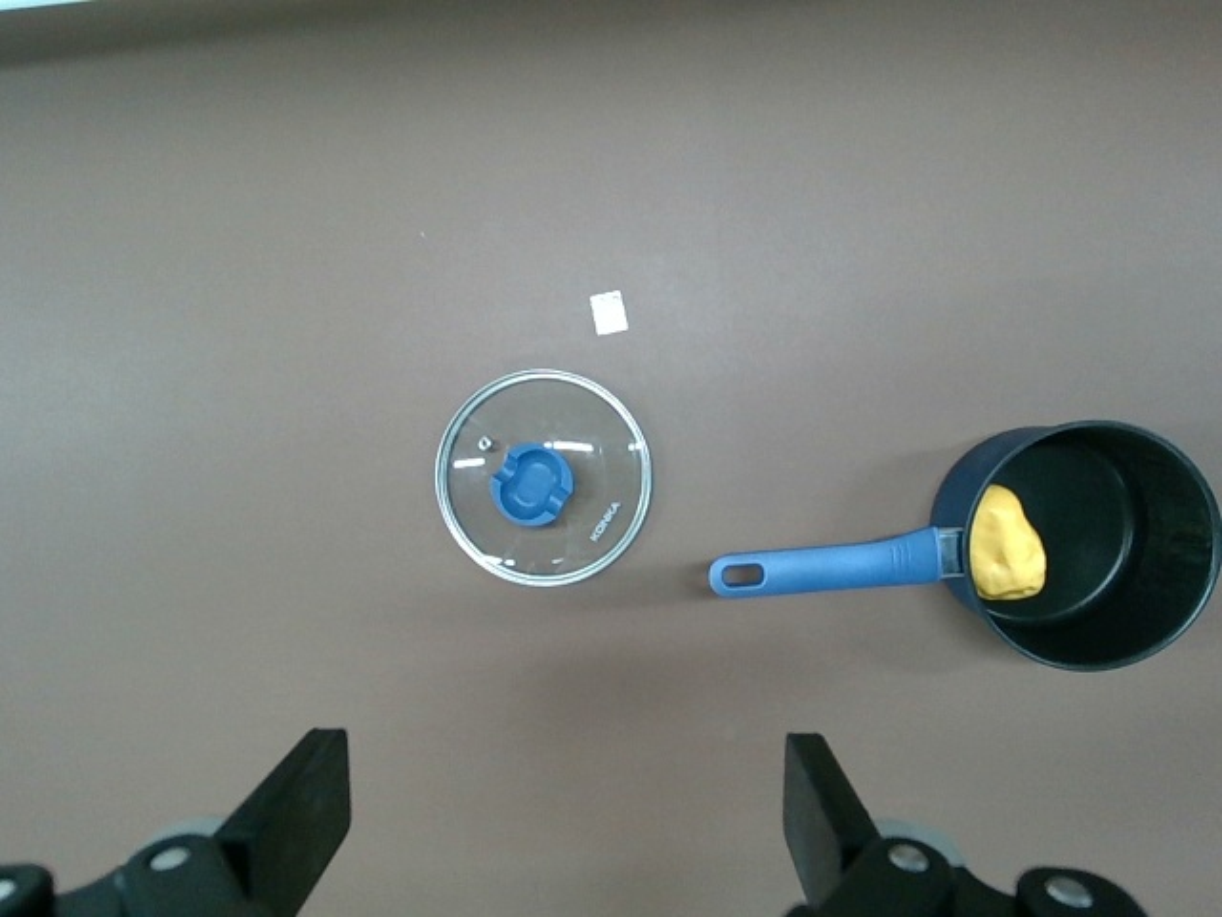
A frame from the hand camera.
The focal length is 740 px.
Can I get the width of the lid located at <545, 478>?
approximately 17.1 centimeters
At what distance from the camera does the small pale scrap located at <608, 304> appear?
approximately 58.1 centimeters
